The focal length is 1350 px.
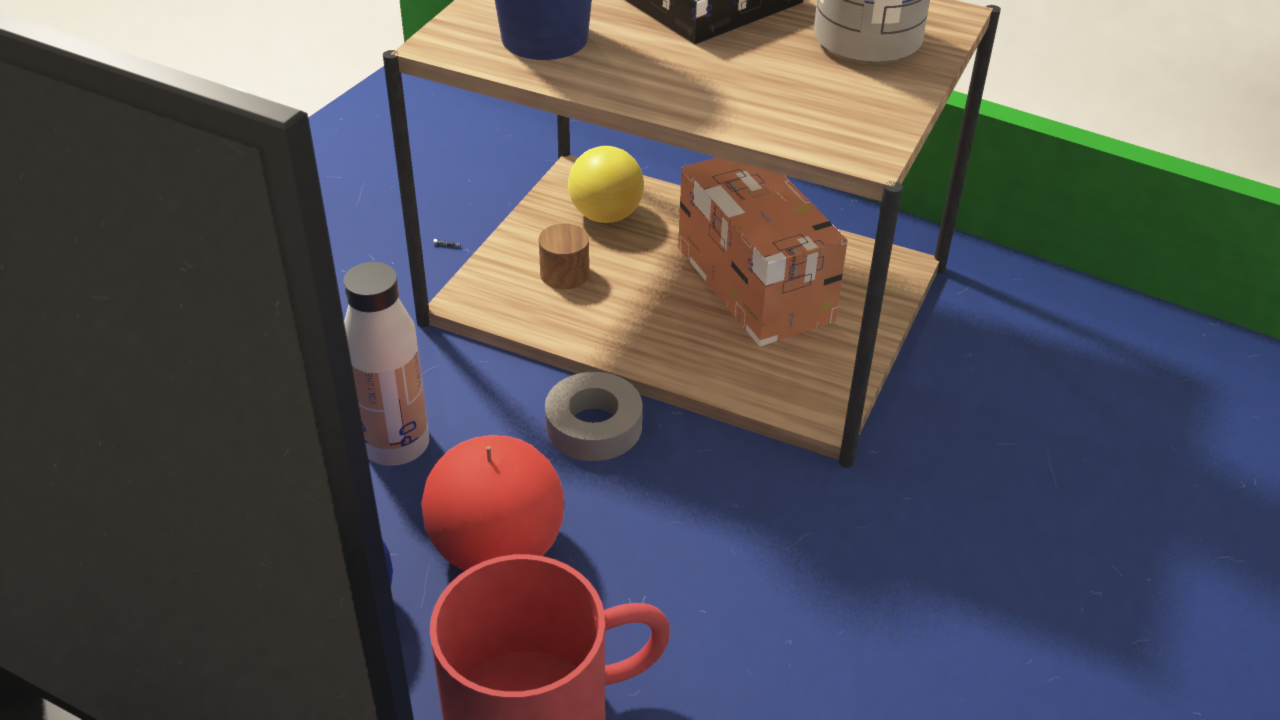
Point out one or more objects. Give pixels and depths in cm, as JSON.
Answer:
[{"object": "cylinder", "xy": [564, 256], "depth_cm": 94.3}, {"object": "bottle", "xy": [385, 365], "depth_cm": 79.4}]

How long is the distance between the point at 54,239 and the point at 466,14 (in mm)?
505

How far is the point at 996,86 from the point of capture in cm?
289.5

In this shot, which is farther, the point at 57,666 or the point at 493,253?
the point at 493,253

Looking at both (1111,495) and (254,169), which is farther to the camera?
(1111,495)

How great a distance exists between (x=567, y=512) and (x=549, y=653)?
0.349 feet

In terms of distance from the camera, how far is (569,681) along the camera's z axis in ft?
2.091

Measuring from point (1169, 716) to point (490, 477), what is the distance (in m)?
0.387

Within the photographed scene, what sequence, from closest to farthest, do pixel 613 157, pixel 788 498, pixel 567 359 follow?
pixel 788 498, pixel 567 359, pixel 613 157

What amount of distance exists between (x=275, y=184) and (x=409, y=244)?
0.588 meters

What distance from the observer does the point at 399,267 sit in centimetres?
99.6

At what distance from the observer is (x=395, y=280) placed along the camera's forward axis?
775 millimetres

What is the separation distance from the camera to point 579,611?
2.294 ft

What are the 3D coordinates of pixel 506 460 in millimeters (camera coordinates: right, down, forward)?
(-74, 56, 753)

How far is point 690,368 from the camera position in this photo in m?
0.904

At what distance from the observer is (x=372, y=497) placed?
0.395 m

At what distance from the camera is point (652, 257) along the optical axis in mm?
992

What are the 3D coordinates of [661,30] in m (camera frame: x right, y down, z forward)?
(0.013, -0.203, 0.834)
